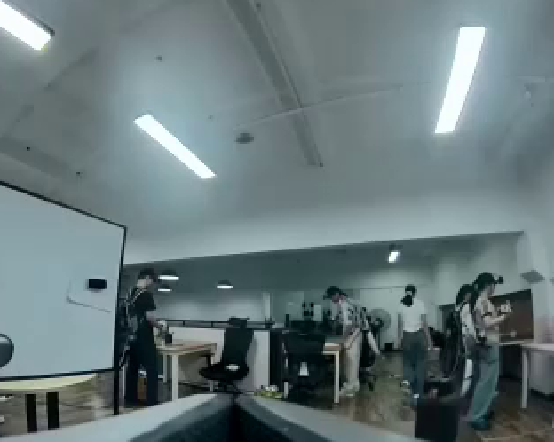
Find the distance between the spot at x=281, y=375 and the spot at x=189, y=112. Report lengths in feet. Leave out the unit.
12.1

Guess how far the spot at x=423, y=205 is from the lens. Report lengths in feet. Leave out the unit.
11.2

Estimate how far from the lens the spot at x=421, y=107 is. Report lengths in feet. Leave out the unit.
9.7

Tell me the distance between the camera and the spot at x=306, y=235. Report lengths in feet. Leave out the unit.
12.4

Identify whichever of the spot at x=77, y=221 and the spot at x=281, y=375 lies farther from the camera.
spot at x=281, y=375

Are the camera and the spot at x=189, y=112 more than 20 ft apart?
No.

